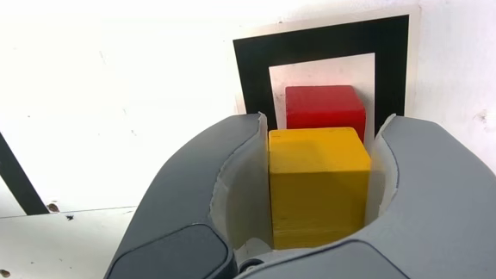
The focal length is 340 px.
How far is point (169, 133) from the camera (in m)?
0.223
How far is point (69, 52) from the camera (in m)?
0.199
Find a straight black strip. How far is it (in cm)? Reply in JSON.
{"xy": [10, 171], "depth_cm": 24.5}
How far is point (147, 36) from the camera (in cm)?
19.3
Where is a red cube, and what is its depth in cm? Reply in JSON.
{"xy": [326, 108], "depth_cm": 17.1}
